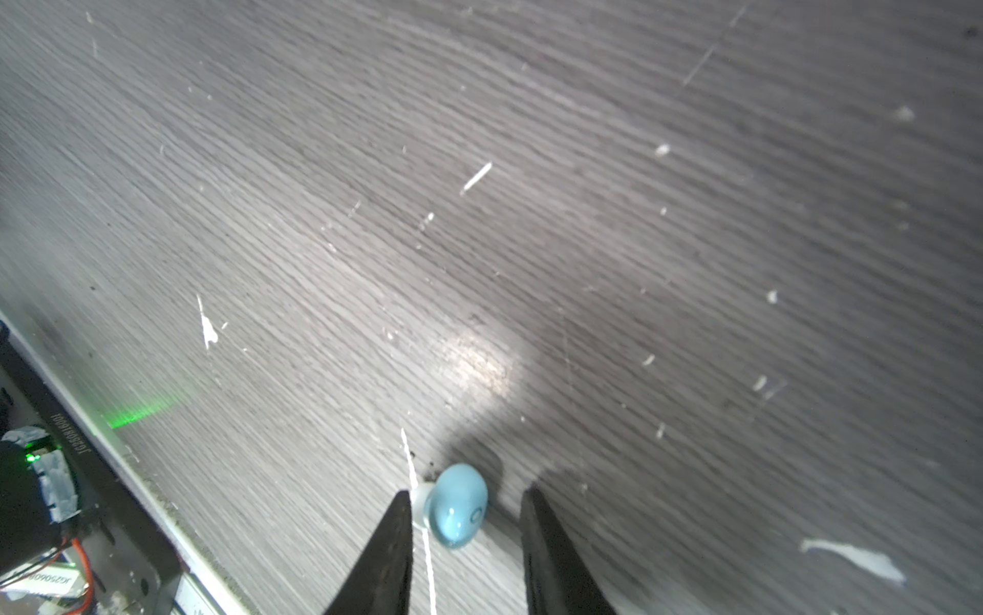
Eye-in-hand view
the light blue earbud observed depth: 4 in
